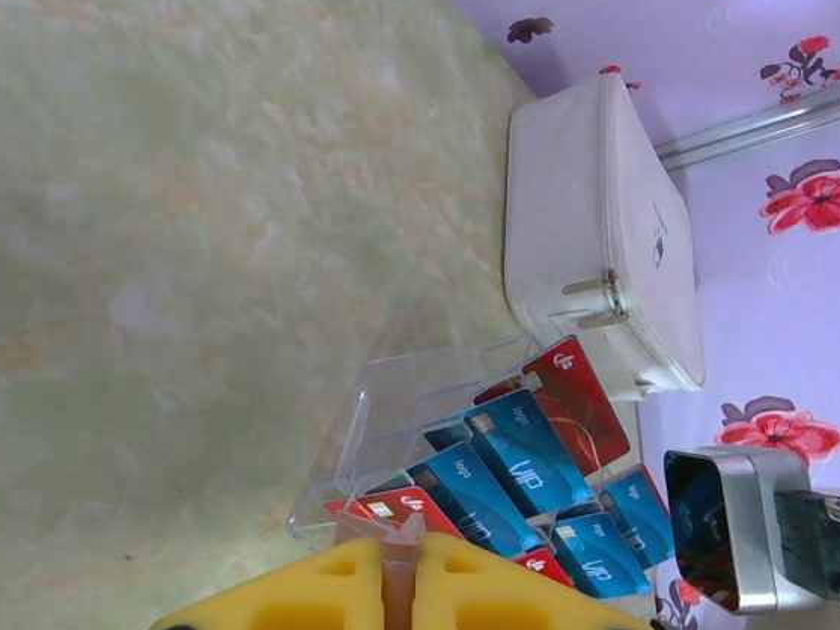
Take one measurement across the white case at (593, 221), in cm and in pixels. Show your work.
True size ≈ 26.9 cm
Opposite edges: (579, 85), (612, 397)
Size in the image = √((612 - 579)² + (397 - 85)²) = 314 px
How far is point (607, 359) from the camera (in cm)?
49.3
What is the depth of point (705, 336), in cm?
72.2
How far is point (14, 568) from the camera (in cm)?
18.0
